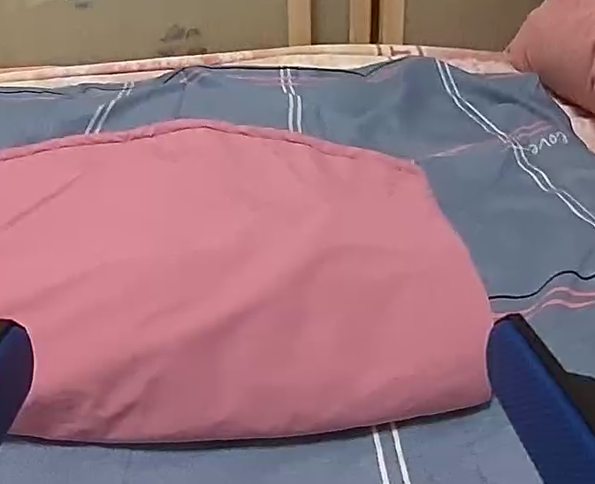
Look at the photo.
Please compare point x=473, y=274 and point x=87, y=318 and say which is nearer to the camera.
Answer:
point x=87, y=318
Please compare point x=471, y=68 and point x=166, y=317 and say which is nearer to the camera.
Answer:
point x=166, y=317
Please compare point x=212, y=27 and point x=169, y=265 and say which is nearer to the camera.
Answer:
point x=169, y=265
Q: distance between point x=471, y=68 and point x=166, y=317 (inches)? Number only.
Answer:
36.7
